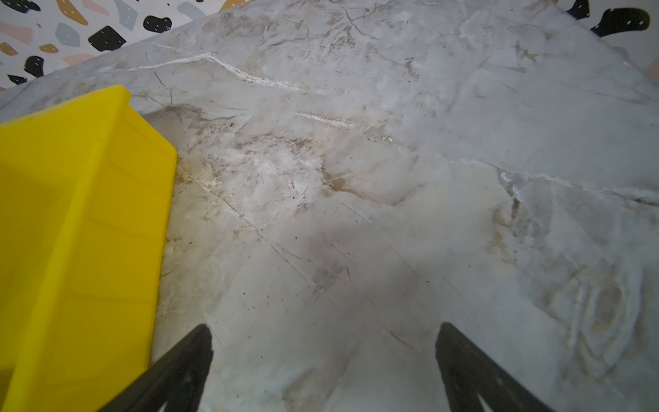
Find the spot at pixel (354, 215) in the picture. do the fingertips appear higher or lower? lower
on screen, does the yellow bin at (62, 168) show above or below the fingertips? above
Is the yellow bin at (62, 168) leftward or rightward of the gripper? left
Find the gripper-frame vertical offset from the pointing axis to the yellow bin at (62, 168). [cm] up: 0.8
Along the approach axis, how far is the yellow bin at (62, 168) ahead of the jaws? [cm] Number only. 17.6
